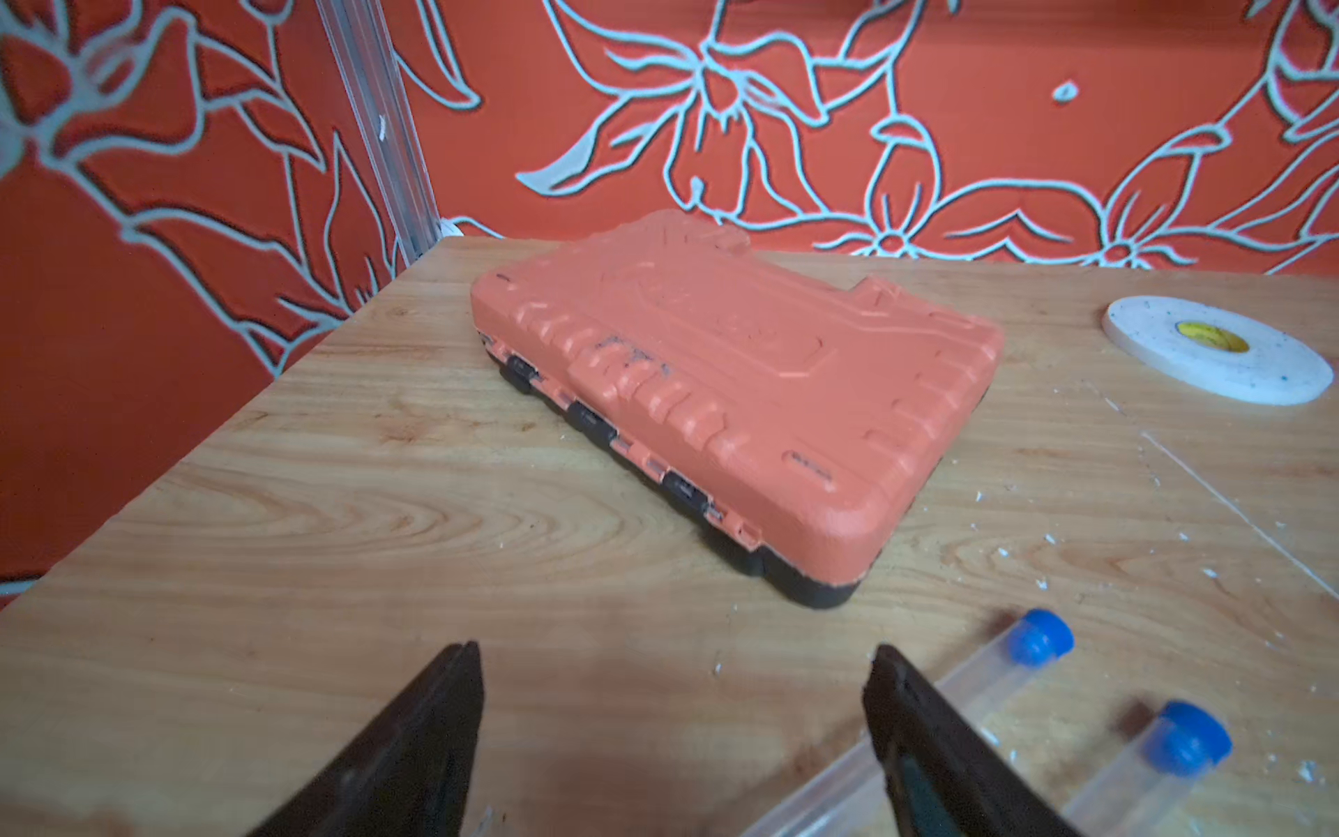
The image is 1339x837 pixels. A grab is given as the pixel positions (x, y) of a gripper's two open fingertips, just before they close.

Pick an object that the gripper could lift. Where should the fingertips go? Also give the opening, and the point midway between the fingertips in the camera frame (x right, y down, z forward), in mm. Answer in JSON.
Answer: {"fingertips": [[986, 603], [1075, 702]], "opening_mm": 37, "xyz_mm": [133, 87, 178]}

